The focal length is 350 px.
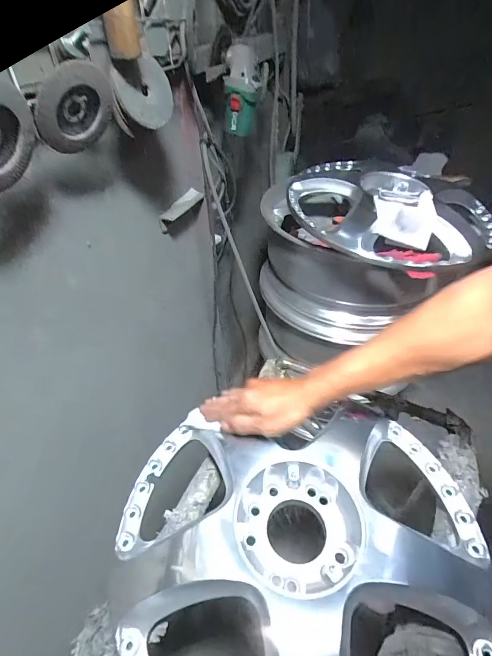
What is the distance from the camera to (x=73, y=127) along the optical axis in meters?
0.397

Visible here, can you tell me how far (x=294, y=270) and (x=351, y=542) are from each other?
0.544 meters

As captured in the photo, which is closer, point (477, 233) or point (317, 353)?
point (477, 233)

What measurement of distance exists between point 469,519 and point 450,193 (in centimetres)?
60.3

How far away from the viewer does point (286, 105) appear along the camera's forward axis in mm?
1073

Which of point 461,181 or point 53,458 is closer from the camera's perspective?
point 53,458

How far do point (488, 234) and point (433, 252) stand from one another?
16.0cm

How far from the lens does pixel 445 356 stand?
384 mm

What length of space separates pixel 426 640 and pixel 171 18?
0.818 metres

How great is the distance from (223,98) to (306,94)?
0.987 metres

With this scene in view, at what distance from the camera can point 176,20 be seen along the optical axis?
0.488 m

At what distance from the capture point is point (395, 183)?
74.1 centimetres

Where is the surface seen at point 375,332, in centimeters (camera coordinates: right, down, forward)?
(29.1, 1.0, 79.4)

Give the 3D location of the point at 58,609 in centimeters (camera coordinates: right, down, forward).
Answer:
(-35.1, 52.8, 66.0)

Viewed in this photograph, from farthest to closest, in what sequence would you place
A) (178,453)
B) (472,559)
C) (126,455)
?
(126,455), (178,453), (472,559)

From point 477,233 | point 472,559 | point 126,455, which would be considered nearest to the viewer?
point 472,559

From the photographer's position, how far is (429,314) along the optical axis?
15.61 inches

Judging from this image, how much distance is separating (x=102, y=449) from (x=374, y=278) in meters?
0.702

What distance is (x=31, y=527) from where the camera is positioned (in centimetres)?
70.8

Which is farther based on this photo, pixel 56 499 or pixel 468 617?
pixel 56 499

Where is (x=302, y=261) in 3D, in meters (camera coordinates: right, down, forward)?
(0.124, -0.145, 0.771)

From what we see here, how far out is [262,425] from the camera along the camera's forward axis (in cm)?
44.8

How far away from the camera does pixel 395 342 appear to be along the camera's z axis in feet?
1.357
